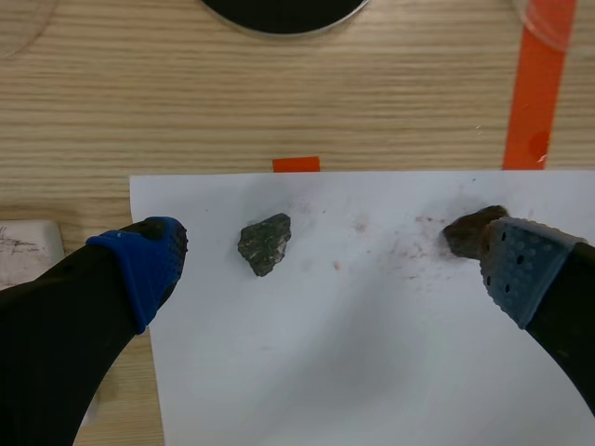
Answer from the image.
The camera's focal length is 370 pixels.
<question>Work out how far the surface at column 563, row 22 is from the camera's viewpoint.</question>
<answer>5.7 in</answer>
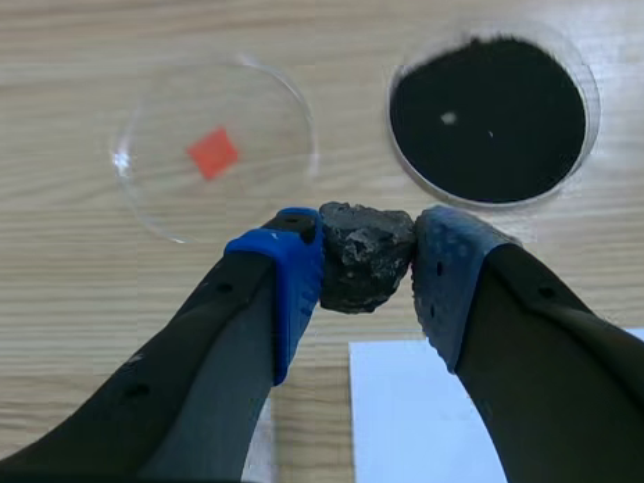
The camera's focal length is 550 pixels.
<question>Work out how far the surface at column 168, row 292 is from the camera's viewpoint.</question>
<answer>9.2 in</answer>
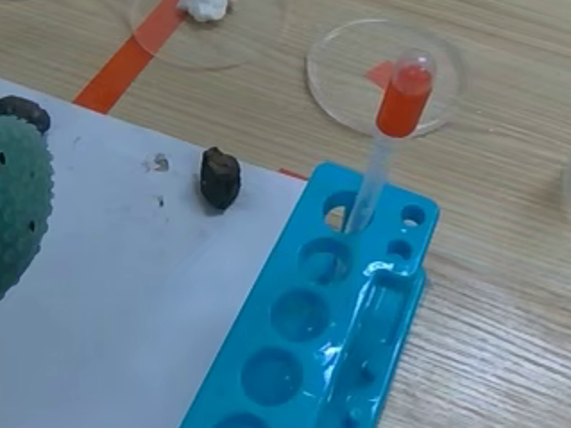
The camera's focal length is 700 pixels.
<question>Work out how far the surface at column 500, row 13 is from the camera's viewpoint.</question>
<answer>16.9 in</answer>
